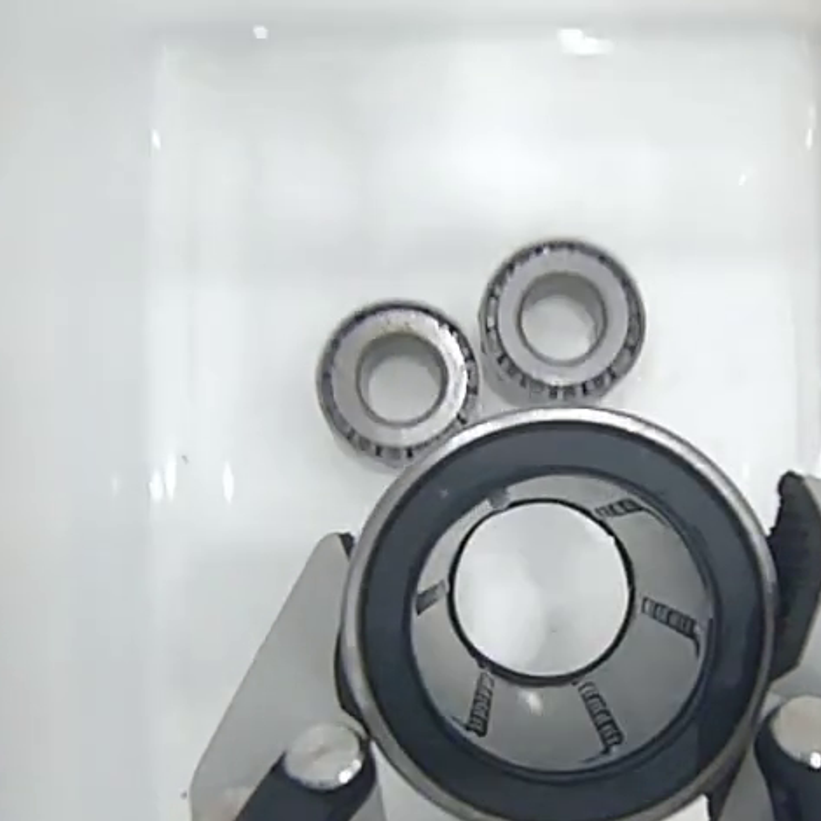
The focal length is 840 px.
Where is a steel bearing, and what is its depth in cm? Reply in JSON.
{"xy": [374, 336], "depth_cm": 19.3}
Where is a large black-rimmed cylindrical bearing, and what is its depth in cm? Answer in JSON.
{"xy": [692, 566], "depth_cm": 10.2}
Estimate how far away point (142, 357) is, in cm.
20.5
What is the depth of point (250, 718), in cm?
9.5
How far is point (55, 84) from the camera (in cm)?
20.5
